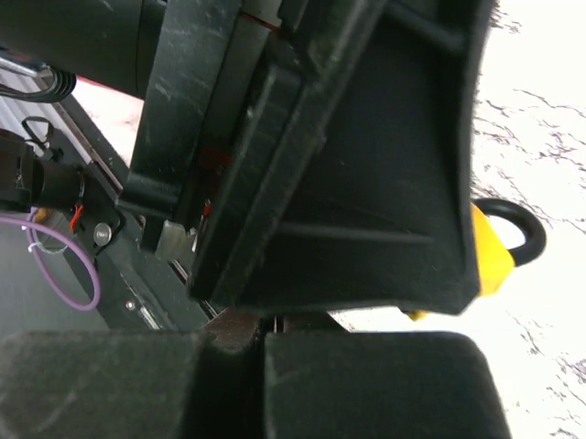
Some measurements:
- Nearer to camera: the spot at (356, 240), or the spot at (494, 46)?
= spot at (356, 240)
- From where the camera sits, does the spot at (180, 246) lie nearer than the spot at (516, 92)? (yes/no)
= yes
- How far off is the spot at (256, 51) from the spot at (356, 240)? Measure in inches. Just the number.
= 1.9
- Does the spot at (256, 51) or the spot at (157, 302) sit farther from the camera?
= spot at (157, 302)
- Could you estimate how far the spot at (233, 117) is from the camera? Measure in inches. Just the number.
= 2.6
